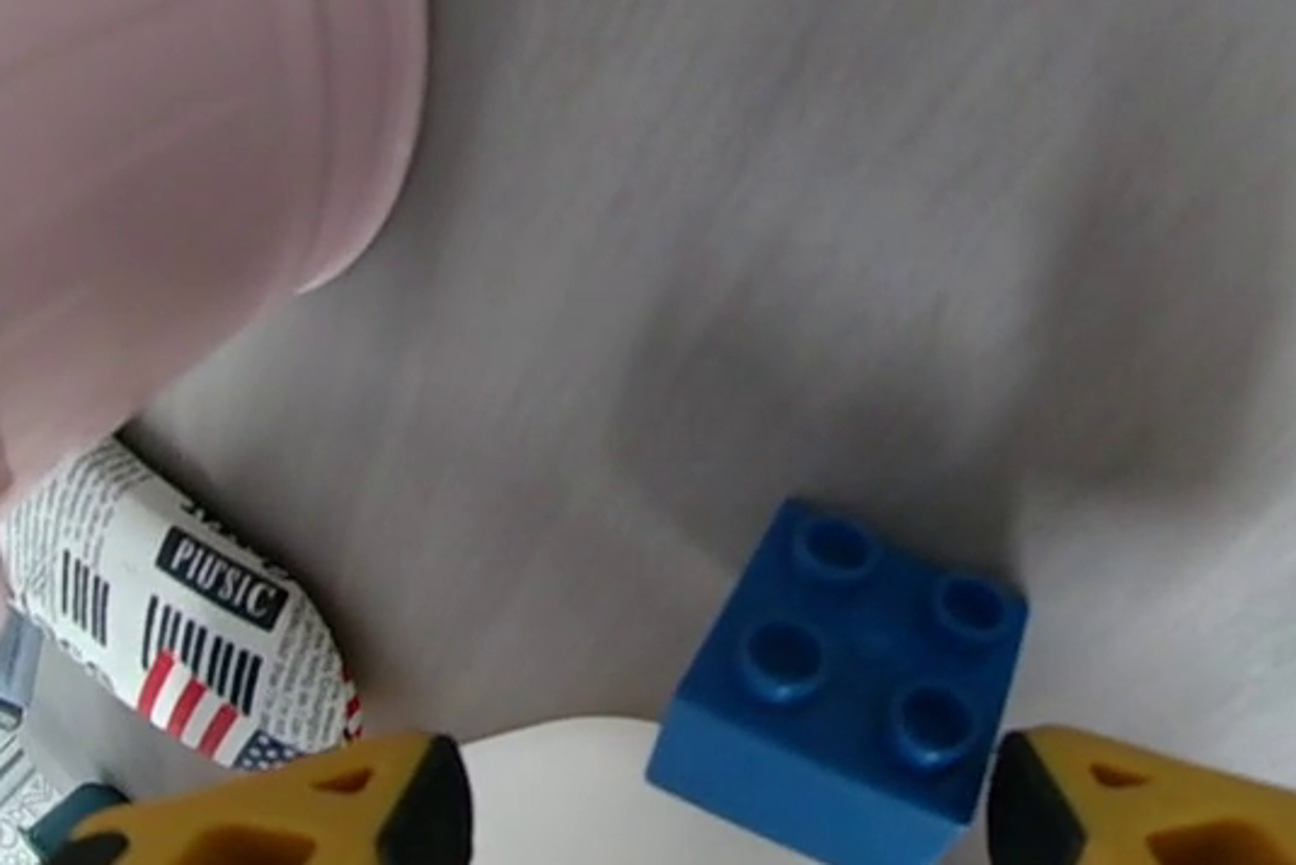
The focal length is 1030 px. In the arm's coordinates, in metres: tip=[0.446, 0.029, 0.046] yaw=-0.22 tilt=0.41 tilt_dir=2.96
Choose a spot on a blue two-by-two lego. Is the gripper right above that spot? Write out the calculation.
Blue two-by-two lego: at (844, 715)
Going straight down, the gripper lands at: (770, 790)
Gap right in the image ≈ 0.006 m
Gap up in the image ≈ 0.012 m
Image right, in the arm's axes = (cos(yaw), sin(yaw)) = (cos(-0.22), sin(-0.22)) = (0.976, -0.218)
Image up, in the arm's axes = (-sin(yaw), cos(yaw)) = (0.218, 0.976)
Move = gap right * image right + gap up * image up = 0.006 * (0.976, -0.218) + 0.012 * (0.218, 0.976) = (0.008, 0.010) m
Goal = tip + move = (0.446, 0.029) + (0.008, 0.010) = (0.454, 0.039) m
Length of the move = sqrt(0.008^2 + 0.010^2) = 0.013 m
Lined up (within 0.02 m)? 0.013 < 0.02, so yes
